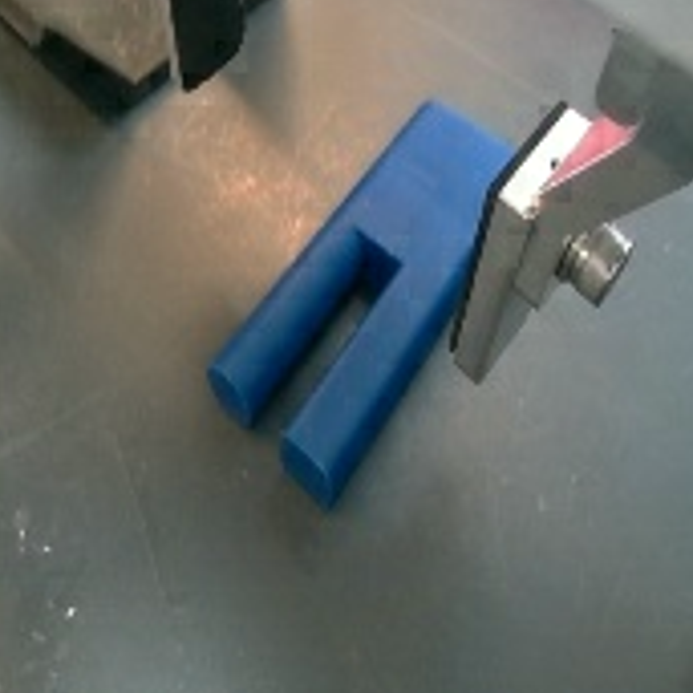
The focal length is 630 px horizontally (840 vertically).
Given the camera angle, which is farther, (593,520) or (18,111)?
(18,111)

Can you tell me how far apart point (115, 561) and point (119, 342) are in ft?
0.155

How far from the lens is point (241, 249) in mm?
188

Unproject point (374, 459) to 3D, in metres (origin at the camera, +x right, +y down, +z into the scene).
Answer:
(0.007, 0.021, 0.162)

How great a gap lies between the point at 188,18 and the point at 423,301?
0.272 feet

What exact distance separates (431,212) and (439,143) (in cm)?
2.2

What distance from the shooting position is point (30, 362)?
166 mm

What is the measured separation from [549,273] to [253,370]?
0.074 m

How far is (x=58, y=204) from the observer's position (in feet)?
0.628

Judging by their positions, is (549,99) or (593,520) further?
(549,99)

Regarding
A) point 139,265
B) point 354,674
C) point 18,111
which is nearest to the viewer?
point 354,674

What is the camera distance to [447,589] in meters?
0.149

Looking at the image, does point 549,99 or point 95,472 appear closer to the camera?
point 95,472

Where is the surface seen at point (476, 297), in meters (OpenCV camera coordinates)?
(0.025, -0.007, 0.124)

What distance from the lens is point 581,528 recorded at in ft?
0.517

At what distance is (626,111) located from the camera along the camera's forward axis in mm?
91

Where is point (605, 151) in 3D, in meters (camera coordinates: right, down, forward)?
(0.038, -0.022, 0.094)

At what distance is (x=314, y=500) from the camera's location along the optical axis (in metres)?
0.155

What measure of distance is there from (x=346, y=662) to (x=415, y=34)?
0.175 m

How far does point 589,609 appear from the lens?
149 mm

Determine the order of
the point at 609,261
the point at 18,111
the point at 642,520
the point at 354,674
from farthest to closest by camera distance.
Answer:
the point at 18,111, the point at 642,520, the point at 354,674, the point at 609,261

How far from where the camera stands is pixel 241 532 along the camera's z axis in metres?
0.151
